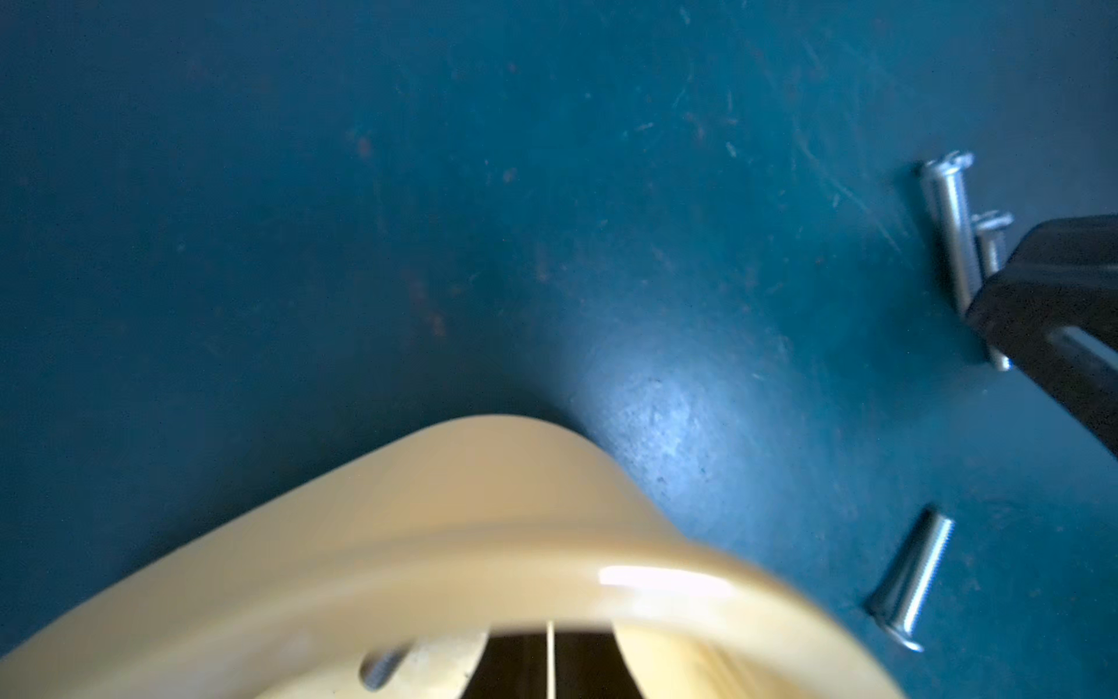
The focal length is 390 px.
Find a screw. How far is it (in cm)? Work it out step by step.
Pixel: (906, 586)
Edges: (893, 638), (925, 510)
Apparent size = sqrt((925 - 893)**2 + (638 - 510)**2) = 132 px
Real size ~ 3.8 cm
Distance = focal length * real size / apparent size = 390 * 3.8 / 132 = 11.2 cm
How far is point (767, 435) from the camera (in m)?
0.101
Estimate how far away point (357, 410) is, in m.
0.084
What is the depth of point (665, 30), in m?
0.083
